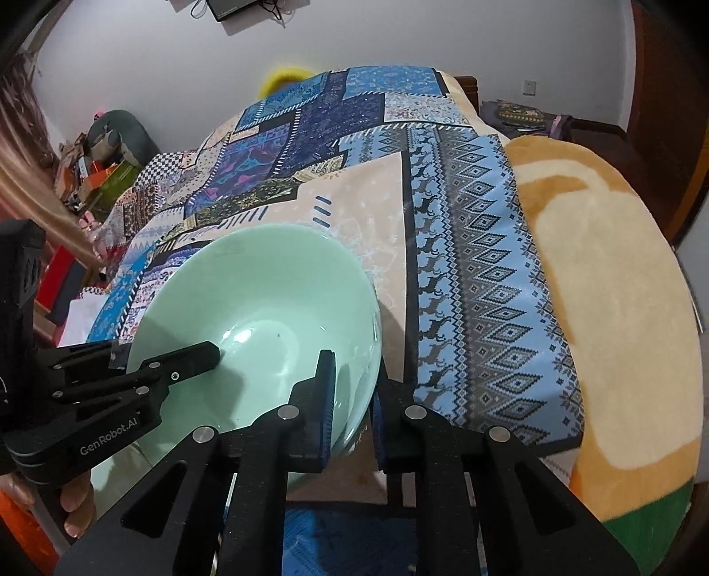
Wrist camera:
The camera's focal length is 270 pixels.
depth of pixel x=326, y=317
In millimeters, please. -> Depth: 144mm.
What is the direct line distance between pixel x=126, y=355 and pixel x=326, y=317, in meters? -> Estimated: 0.138m.
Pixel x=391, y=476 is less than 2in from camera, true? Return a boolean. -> False
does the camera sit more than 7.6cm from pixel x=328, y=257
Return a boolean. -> True
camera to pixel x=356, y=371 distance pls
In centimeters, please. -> Maybe 11.7cm.
